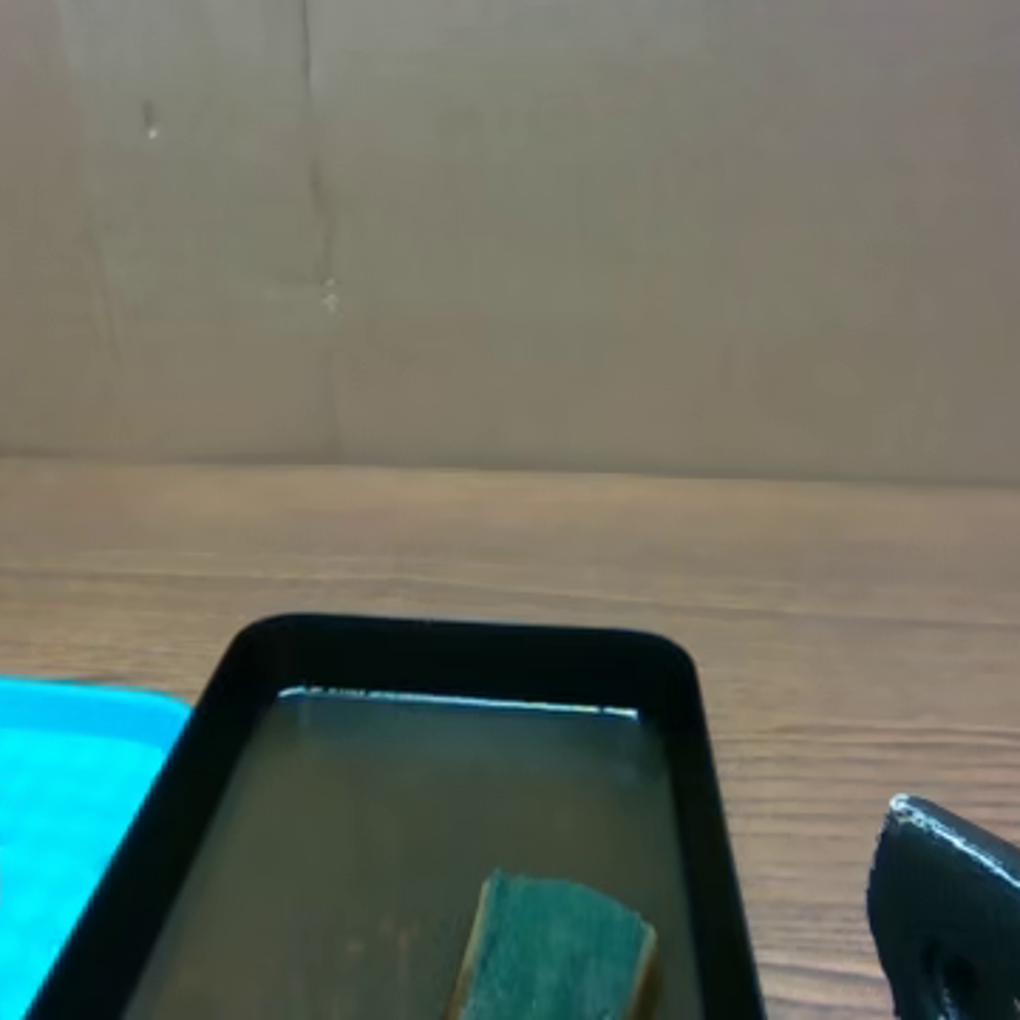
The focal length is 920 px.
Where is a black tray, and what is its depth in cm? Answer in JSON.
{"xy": [412, 755], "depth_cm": 36.7}
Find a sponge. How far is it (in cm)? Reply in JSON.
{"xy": [556, 964], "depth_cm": 24.8}
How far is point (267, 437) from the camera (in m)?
0.643
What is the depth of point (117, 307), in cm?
61.3
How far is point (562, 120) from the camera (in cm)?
52.5
